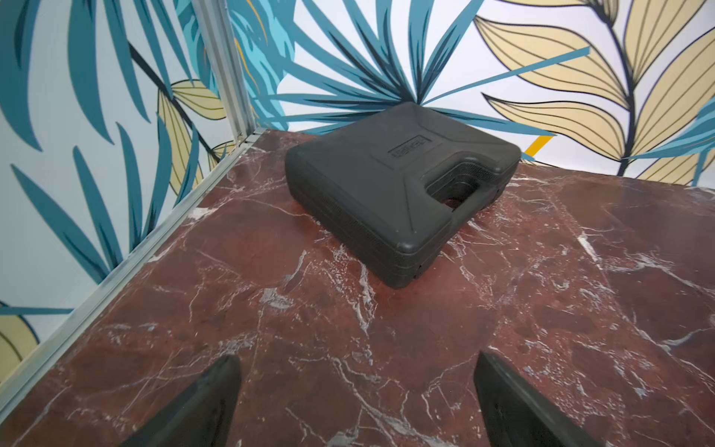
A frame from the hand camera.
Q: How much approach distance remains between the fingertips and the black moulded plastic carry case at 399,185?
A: Roughly 0.172 m.
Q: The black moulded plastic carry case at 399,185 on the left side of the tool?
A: No.
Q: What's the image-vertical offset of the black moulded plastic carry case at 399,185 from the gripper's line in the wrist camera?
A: 0.007 m up.
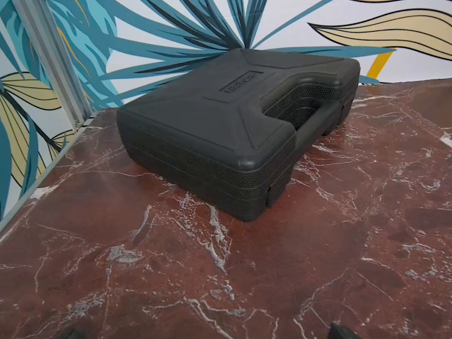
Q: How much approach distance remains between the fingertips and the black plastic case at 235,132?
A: Roughly 0.149 m.
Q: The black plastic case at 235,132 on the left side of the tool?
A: No.
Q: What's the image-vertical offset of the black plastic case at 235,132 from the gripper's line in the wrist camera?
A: 0.034 m up.
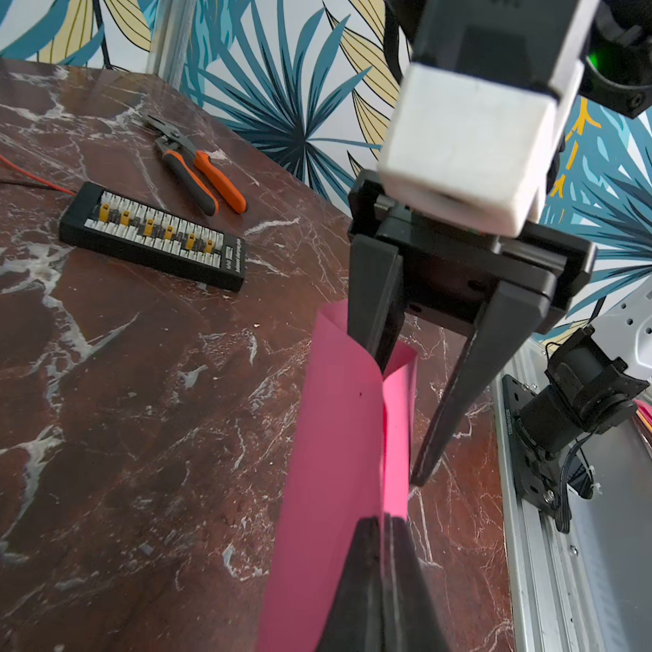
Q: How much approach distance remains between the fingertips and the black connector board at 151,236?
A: Roughly 0.266 m.
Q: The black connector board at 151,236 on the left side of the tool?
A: Yes.
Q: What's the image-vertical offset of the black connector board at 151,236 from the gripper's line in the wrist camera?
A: 0.006 m up.
